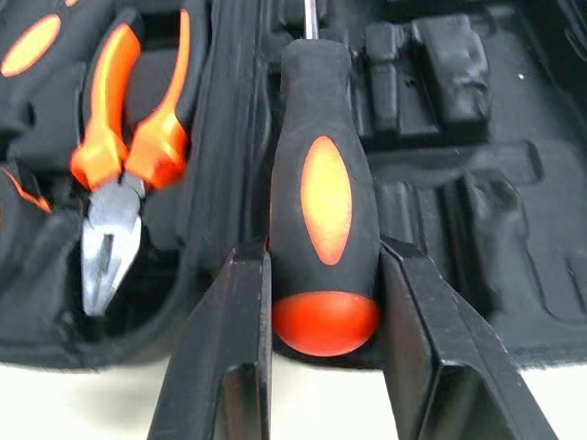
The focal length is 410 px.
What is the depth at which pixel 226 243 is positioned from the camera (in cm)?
12.1

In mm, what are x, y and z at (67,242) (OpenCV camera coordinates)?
(-74, 7, 132)

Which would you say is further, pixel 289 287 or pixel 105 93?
pixel 105 93

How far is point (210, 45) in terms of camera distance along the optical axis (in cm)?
17.0

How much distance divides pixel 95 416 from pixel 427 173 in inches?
5.38

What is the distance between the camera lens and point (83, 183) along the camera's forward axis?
150 millimetres

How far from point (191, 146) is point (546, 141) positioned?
12.9cm

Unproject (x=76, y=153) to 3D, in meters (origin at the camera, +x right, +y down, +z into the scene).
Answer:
(-0.080, -0.025, 0.149)

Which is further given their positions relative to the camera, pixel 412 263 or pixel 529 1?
pixel 529 1

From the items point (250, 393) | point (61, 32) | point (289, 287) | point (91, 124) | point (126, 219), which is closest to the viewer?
point (250, 393)

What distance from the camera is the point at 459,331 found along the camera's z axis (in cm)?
6.3

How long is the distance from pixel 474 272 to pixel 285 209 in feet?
0.206

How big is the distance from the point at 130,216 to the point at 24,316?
0.141ft

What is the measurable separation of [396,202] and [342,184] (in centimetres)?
4.6

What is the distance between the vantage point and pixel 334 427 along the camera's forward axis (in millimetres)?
111

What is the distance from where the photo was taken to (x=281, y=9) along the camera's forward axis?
0.179m

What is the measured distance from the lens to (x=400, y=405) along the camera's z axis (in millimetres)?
71

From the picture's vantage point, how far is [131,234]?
131 mm

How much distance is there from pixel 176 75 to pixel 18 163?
0.070m

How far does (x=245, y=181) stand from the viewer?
133 mm

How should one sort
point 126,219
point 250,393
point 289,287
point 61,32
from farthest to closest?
point 61,32 > point 126,219 > point 289,287 > point 250,393

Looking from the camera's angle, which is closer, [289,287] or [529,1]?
[289,287]

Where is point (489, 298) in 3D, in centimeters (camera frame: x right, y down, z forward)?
(5.2, 2.1, 10.9)
